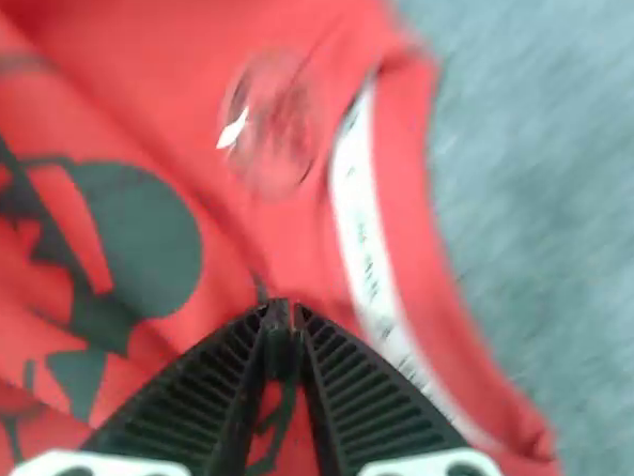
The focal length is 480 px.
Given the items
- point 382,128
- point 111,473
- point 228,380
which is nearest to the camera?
point 111,473

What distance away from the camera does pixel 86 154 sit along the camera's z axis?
11.9 centimetres

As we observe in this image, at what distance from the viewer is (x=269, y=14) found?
0.387 ft

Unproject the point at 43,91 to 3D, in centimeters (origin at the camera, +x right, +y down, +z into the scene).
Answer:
(-6.4, -3.5, 11.5)

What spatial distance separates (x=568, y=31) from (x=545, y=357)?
0.09m

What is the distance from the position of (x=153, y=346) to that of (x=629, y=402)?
0.460 feet

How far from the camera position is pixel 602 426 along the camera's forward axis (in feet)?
0.48

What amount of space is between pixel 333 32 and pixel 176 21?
38 millimetres

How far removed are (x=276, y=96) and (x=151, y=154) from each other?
0.115 feet

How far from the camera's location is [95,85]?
120 mm

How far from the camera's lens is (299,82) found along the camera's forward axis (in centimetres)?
12.1

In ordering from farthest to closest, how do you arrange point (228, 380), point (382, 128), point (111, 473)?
point (382, 128) → point (228, 380) → point (111, 473)

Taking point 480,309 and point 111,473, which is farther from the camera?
point 480,309

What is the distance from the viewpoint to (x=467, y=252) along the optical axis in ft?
0.43

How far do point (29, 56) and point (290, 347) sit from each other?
0.303ft

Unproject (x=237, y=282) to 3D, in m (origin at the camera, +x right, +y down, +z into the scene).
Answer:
(-0.021, 0.012, 0.129)

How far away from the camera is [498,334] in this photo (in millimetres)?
137

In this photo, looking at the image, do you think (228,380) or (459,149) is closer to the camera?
(228,380)

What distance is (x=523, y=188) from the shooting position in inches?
5.17

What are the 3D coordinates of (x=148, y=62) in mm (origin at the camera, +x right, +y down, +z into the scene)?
(-42, -43, 119)

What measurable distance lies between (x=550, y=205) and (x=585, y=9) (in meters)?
0.05

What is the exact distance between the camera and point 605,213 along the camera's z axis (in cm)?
13.4
